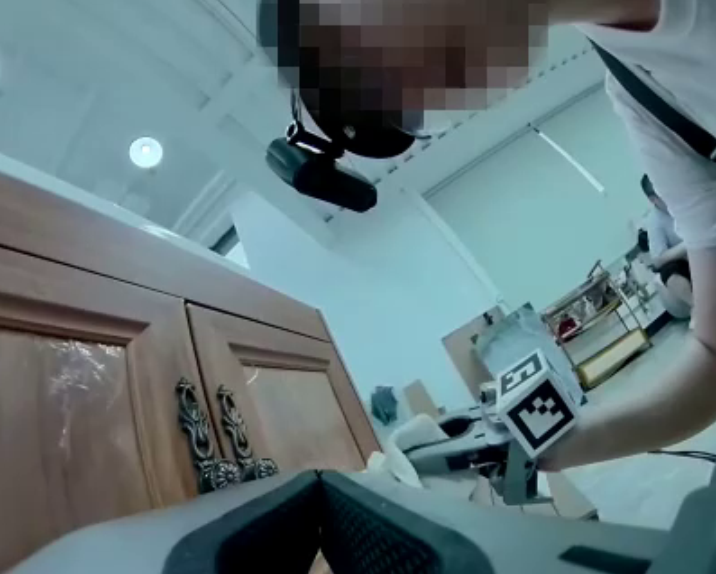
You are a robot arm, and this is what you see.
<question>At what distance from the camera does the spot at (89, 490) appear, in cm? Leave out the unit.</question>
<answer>7.1</answer>
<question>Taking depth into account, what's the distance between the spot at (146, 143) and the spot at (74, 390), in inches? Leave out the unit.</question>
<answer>198.9</answer>
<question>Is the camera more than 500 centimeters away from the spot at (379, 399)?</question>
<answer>no</answer>
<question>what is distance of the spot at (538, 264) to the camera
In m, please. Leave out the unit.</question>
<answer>2.693</answer>
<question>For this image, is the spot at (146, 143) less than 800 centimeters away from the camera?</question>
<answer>yes</answer>
